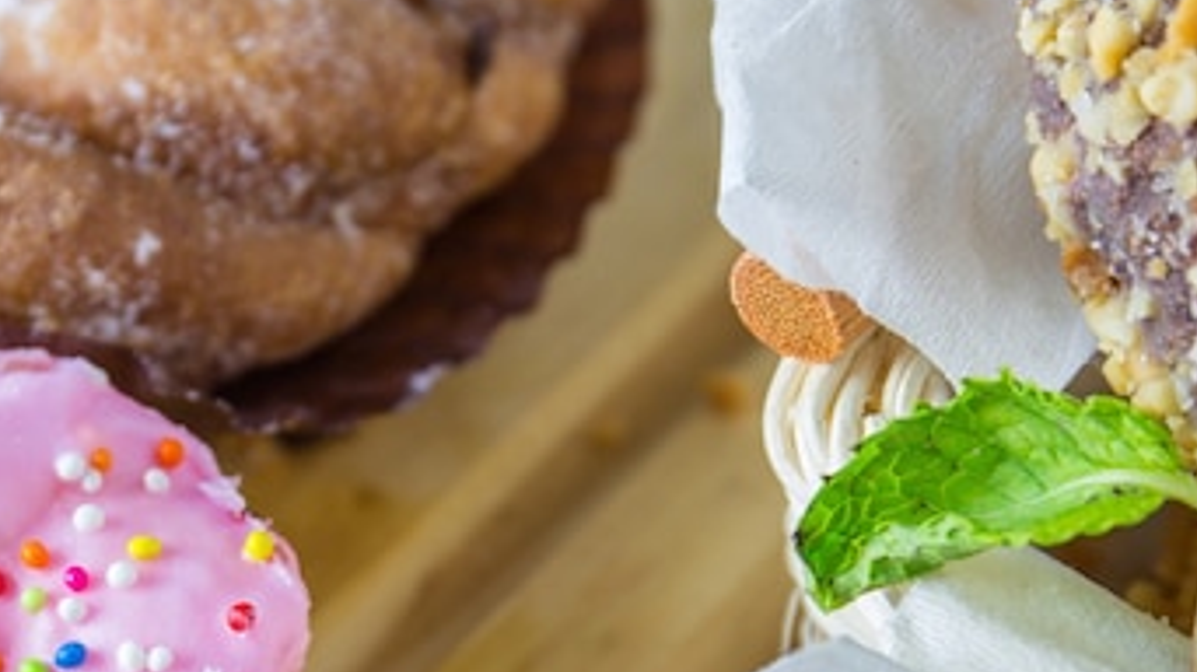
Query: Measure longest side of the mint leaf at (985, 484). Measure in centimetres.
Result: Approximately 3.3 cm
